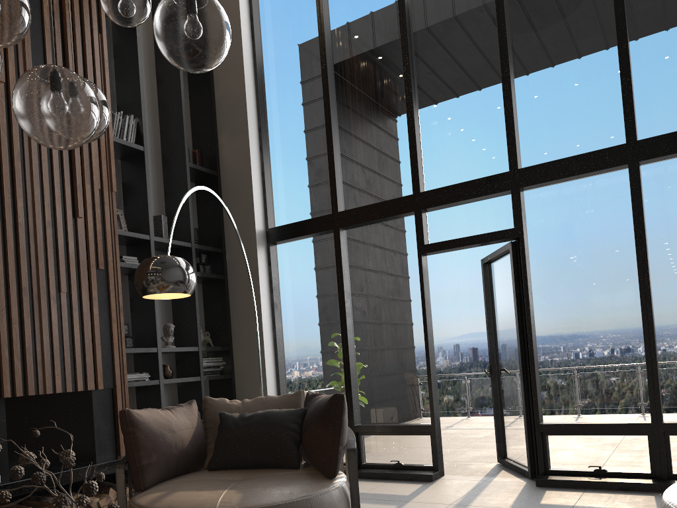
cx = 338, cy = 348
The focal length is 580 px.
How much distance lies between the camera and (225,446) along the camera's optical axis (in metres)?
3.86

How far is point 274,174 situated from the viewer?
20.0 feet

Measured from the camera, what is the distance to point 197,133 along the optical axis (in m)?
6.24

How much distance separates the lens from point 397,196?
534 centimetres

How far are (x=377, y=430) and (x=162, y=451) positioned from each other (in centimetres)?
230

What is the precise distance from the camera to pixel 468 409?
9765 millimetres

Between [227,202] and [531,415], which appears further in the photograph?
[227,202]

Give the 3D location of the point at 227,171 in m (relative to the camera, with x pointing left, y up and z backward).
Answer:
(1.16, 1.85, -6.08)

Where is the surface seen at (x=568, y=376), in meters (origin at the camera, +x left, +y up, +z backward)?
(-1.82, -0.22, -4.58)

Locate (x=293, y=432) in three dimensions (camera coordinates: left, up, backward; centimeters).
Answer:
(30, -55, -378)

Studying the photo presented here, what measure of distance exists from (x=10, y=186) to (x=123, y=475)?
2216 millimetres

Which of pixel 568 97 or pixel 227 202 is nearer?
pixel 568 97

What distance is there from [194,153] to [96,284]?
2171 millimetres

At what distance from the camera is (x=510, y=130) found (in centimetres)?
468

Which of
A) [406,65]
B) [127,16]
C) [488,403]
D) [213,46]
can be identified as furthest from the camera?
[488,403]

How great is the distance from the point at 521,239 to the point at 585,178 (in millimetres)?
642

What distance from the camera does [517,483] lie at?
4.63m

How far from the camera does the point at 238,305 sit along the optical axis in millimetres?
6028

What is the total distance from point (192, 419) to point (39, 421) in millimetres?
1341

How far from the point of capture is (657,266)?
4.24 metres

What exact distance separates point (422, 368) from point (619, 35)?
2.98 m

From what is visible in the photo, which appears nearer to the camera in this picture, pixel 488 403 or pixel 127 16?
pixel 127 16

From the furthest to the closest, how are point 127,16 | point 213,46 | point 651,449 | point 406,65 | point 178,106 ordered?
point 178,106, point 406,65, point 651,449, point 127,16, point 213,46
